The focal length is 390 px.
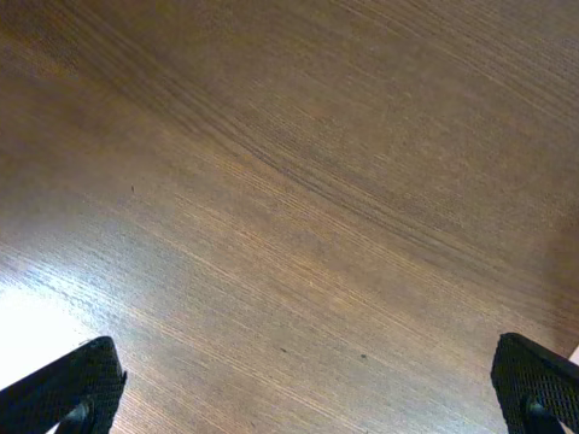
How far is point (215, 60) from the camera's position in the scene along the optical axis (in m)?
0.371

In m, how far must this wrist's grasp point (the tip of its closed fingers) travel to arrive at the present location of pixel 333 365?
0.289

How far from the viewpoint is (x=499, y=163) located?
34.5 cm

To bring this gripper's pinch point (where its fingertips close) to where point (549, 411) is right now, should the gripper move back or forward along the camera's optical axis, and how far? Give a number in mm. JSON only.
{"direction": "back", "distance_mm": 23}

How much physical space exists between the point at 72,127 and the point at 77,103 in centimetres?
2.4

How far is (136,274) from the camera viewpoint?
0.380m

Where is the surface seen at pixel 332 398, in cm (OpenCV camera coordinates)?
(4.0, 16.9, 36.2)

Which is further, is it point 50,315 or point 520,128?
point 50,315

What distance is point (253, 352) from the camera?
369mm

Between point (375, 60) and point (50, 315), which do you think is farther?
point (50, 315)

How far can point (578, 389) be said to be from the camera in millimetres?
64

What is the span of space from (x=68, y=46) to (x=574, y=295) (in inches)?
20.84

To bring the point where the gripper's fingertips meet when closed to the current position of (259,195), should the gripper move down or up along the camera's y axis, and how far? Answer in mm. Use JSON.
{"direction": "up", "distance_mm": 54}

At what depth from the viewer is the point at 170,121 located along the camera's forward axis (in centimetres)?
37.6

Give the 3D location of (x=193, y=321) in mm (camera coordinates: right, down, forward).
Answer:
(-90, 99, 375)

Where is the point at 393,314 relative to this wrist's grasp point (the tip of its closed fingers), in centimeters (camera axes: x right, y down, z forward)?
(9.2, 5.6, 26.1)

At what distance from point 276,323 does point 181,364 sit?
0.100m

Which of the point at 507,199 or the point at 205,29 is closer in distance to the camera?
the point at 507,199

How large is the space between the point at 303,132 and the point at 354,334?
193 mm

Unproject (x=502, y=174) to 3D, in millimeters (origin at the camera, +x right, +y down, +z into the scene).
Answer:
(194, -39, 345)

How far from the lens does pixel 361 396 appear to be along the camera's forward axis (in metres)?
0.359

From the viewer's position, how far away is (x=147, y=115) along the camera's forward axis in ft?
1.241

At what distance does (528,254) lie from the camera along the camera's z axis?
34.3 centimetres

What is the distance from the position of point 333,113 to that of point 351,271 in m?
0.147

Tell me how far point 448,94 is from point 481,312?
20.2 centimetres
